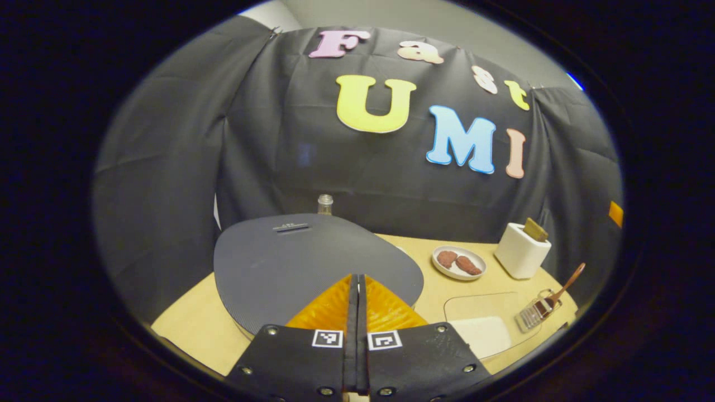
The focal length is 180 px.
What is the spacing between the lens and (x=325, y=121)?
0.655 meters

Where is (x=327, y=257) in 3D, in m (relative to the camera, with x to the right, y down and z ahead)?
(-0.035, 0.069, 0.184)

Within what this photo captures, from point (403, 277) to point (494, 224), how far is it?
94.5cm

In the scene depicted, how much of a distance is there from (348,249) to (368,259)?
2.8cm

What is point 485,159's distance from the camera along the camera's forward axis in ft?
2.259

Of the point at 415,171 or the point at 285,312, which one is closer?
the point at 285,312

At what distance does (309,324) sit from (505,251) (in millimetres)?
729

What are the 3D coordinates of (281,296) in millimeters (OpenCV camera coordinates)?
(-65, 90, 121)

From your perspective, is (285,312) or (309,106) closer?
(285,312)

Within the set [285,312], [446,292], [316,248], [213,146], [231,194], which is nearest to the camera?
[285,312]

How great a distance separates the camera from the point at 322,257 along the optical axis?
18.3 centimetres

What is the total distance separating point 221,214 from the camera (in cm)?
74.1

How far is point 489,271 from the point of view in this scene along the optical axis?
1.545ft

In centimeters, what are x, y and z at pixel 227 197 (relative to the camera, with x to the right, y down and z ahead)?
(-66.1, -2.6, 72.0)

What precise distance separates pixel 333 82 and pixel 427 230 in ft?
2.899

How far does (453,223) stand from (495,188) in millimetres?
324

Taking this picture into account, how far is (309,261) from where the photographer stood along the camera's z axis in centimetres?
17.4

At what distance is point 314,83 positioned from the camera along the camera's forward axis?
610mm

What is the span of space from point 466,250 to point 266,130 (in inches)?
39.03

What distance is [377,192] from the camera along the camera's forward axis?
0.741m

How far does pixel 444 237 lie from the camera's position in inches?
31.21

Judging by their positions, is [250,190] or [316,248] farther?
[250,190]

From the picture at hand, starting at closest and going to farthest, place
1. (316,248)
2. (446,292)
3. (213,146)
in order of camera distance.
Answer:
(316,248) → (446,292) → (213,146)
